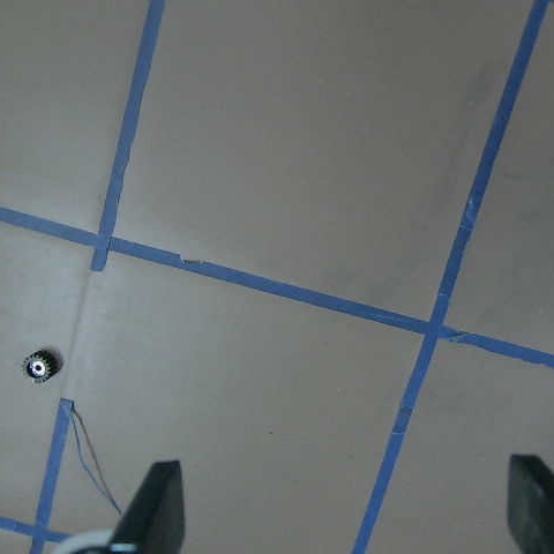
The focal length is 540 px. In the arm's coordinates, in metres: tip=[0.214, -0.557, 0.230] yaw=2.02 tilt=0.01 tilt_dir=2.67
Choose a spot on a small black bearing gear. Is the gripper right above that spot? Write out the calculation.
Small black bearing gear: at (42, 364)
Where the gripper would land: (317, 323)
Error right in the picture ~ -0.200 m
Error up in the picture ~ -0.023 m
Picture right, in the arm's axes = (cos(yaw), sin(yaw)) = (cos(2.02), sin(2.02)) = (-0.434, 0.901)
Picture up, in the arm's axes = (-sin(yaw), cos(yaw)) = (-0.901, -0.434)
Move = error right * picture right + error up * picture up = -0.200 * (-0.434, 0.901) + (-0.023) * (-0.901, -0.434) = (0.108, -0.170) m
New position = tip + move = (0.214, -0.557) + (0.108, -0.170) = (0.322, -0.727) m
Distance to move = sqrt(0.108**2 + (-0.170)**2) = 0.201 m
Lined up (within 0.02 m)? 0.201 >= 0.02, so no
